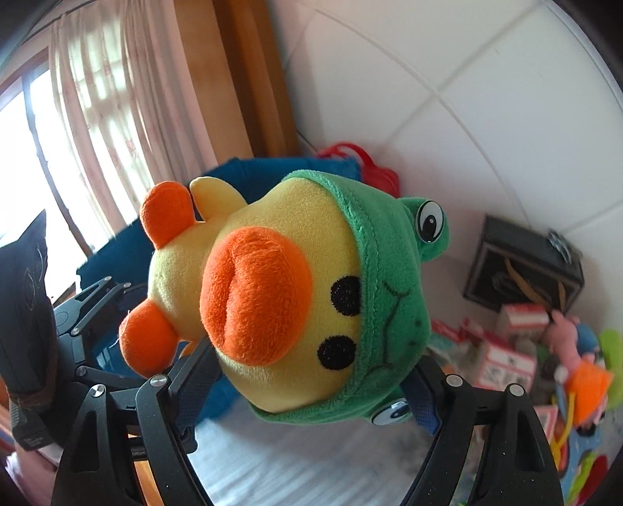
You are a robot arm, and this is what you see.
[INFO] depth diff the surface at (x=115, y=262) - the surface at (x=136, y=347): 33.5 cm
[INFO] more remote of the surface at (x=288, y=63) and the surface at (x=192, y=147): the surface at (x=192, y=147)
[INFO] depth reading for the surface at (x=208, y=100): 68.5 cm
[INFO] camera depth of the surface at (x=301, y=141): 74.0 cm
[INFO] the surface at (x=364, y=242) camera depth: 8.3 cm
